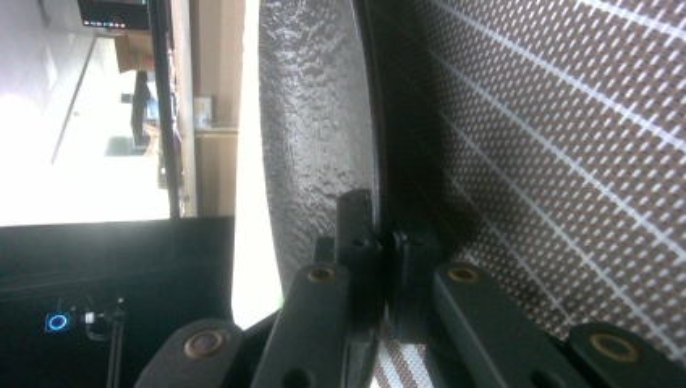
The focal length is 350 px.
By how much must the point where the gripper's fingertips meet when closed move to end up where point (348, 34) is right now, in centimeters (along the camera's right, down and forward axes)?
(-0.7, -6.2, 1.0)

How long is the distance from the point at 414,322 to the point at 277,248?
17.4 centimetres

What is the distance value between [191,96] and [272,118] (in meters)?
1.456

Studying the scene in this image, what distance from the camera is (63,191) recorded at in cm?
285.6

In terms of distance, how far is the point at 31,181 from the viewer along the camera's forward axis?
2.839 meters

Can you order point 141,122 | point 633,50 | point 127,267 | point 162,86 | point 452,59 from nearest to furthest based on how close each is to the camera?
point 633,50
point 452,59
point 162,86
point 127,267
point 141,122

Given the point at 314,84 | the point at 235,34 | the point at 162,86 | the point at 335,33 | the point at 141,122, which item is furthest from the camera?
the point at 141,122

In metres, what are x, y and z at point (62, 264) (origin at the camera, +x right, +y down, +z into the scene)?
(-1.224, 0.308, 1.525)

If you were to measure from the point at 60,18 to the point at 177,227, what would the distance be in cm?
309.1

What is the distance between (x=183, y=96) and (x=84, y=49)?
2.824m

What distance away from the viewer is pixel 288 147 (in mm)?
217

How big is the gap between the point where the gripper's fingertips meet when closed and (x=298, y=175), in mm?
103

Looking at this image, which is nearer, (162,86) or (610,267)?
(610,267)

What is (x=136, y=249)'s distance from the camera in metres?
1.599

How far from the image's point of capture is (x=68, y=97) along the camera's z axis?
3276 millimetres

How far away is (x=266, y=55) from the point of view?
21.7 cm

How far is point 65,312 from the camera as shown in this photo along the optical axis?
5.041 ft

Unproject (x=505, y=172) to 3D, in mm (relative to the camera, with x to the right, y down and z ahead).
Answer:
(41, -5, 88)

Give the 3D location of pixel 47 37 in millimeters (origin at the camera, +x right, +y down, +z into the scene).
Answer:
(-2735, -1450, 3244)

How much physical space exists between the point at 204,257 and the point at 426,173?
1649 millimetres

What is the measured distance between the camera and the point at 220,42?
4.815 feet

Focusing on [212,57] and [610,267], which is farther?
[212,57]

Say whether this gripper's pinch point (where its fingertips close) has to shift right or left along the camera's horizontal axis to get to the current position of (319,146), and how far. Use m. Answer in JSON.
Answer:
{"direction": "left", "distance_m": 0.021}

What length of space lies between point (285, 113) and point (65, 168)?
366.4cm

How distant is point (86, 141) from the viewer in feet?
10.441

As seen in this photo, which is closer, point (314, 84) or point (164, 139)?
point (314, 84)

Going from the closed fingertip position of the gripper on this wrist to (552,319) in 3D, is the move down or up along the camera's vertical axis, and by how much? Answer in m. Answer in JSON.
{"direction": "down", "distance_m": 0.022}
